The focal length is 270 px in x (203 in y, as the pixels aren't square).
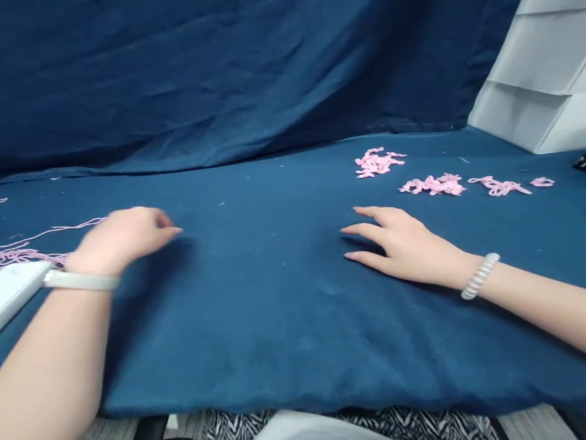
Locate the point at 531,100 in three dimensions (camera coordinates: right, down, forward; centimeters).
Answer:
(42.2, -28.0, 50.8)

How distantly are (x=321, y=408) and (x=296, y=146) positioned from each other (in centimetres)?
64.0

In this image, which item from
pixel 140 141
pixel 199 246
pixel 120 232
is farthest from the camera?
pixel 140 141

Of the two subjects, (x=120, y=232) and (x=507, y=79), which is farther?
(x=507, y=79)

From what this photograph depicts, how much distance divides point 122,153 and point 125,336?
606 millimetres

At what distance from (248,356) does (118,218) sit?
226 millimetres

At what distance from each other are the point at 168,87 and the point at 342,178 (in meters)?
0.441

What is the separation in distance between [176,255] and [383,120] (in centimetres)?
63.2

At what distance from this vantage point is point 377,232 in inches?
11.82

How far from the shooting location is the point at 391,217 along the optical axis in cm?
31.6

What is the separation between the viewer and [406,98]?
61.8 cm

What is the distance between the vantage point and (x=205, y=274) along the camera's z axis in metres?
0.337

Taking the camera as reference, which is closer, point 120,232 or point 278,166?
point 120,232

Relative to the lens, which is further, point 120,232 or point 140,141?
point 140,141

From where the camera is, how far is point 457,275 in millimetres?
253

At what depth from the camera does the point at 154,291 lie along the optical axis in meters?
0.317

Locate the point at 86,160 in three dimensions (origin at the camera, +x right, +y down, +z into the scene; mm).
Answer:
(-544, -210, 680)

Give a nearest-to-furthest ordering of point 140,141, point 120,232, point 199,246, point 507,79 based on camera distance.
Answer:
point 120,232 < point 199,246 < point 507,79 < point 140,141

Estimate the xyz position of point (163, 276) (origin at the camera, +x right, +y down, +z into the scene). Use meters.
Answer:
(-0.171, 0.099, 0.339)

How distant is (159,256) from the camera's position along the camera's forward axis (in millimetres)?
373

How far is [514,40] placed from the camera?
517 mm

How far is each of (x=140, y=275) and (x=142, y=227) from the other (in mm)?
121

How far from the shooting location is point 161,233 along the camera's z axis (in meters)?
0.302
